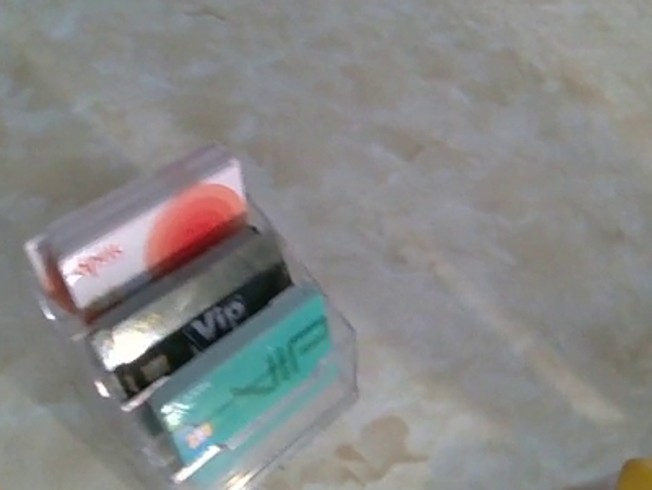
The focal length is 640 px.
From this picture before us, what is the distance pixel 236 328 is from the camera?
283 mm

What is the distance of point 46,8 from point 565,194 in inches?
14.21

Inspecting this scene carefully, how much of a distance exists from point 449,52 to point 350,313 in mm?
235

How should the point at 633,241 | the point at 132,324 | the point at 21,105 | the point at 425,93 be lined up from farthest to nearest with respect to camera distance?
the point at 425,93
the point at 633,241
the point at 21,105
the point at 132,324

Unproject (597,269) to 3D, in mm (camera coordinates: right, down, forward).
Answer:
(166, 15, 397)

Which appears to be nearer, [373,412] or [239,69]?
[373,412]

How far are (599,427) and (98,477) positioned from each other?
9.92 inches

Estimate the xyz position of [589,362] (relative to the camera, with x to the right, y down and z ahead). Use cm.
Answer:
(14.6, 6.5, 35.9)

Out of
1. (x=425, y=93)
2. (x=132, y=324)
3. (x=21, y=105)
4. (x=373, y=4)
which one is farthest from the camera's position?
(x=373, y=4)

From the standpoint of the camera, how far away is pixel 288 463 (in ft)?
0.964

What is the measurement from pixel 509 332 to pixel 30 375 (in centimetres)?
24.9

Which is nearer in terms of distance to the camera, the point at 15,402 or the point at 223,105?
the point at 15,402

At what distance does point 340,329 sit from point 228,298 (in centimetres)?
5.2

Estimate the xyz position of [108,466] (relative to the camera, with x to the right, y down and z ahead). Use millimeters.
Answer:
(-96, 97, 276)

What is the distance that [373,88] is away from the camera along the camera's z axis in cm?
43.8

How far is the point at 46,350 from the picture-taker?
0.296m

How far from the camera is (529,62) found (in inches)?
19.28

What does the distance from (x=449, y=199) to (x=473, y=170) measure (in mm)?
32

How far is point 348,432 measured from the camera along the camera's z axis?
1.014ft

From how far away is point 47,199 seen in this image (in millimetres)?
339

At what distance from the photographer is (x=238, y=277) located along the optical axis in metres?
0.279

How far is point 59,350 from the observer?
29.8 cm

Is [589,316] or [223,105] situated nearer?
[589,316]
